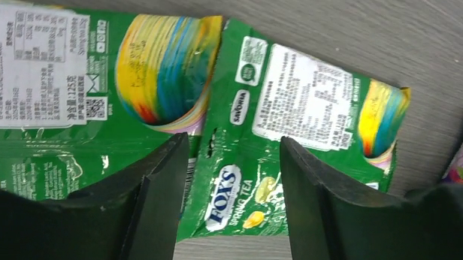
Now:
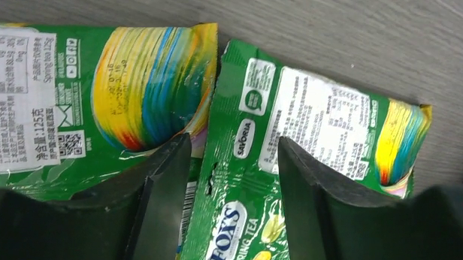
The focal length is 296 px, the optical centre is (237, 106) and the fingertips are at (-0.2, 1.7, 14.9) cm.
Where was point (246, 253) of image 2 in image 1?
[241, 212]
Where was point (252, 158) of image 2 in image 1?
[246, 124]
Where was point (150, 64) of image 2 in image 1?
[165, 45]
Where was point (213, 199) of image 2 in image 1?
[213, 163]
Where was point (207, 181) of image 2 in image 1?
[207, 145]
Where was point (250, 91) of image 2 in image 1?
[245, 65]
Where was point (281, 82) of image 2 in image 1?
[272, 57]
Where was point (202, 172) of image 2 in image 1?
[203, 136]
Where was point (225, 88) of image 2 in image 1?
[224, 65]
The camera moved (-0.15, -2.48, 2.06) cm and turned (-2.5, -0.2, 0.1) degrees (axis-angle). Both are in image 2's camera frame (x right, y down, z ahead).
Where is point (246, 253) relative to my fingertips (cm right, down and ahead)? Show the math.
Same point in image 1: (241, 212)
Lens distortion: small
Corrected for the turn = (241, 212) rotated by (2.5, 0.2, -0.1) degrees = (242, 198)
Disparity in y = 198 − 253 = -55 px
Pixels from centre = 198 − 106 = 92 px
Depth = (focal length × move down − pixels from centre × move ahead) / disparity = (296 × (-2.48) − 92 × 2.06) / (-55) = (-734.08 − 189.52) / (-55) = -923.6 / (-55) = 16.8 cm
Right of the camera = (x − centre x) × depth / focal length = (246 − 237) × 16.8 / 296 = 0.5 cm
Down from the camera = (y − centre y) × depth / focal length = (253 − 106) × 16.8 / 296 = 8.3 cm
From the fingertips = (right, down, depth) − fingertips = (0.5, 8.3, 16.8) − (-0.2, 1.7, 14.9) = (0.7, 6.6, 1.9) cm
Between the fingers? no
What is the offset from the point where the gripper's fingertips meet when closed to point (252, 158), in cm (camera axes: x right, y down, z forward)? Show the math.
Same point in image 1: (246, 124)
Lens distortion: small
Corrected for the turn = (246, 124) rotated by (2.5, 0.2, -0.1) degrees = (247, 111)
Disparity in y = 111 − 158 = -47 px
Pixels from centre = 111 − 106 = 5 px
Depth = (focal length × move down − pixels from centre × move ahead) / disparity = (296 × (-2.48) − 5 × 2.06) / (-47) = (-734.08 − 10.3) / (-47) = -744.38 / (-47) = 15.8 cm
Right of the camera = (x − centre x) × depth / focal length = (252 − 237) × 15.8 / 296 = 0.8 cm
Down from the camera = (y − centre y) × depth / focal length = (158 − 106) × 15.8 / 296 = 2.8 cm
From the fingertips = (right, down, depth) − fingertips = (0.8, 2.8, 15.8) − (-0.2, 1.7, 14.9) = (1.0, 1.1, 0.9) cm
Between the fingers? maybe
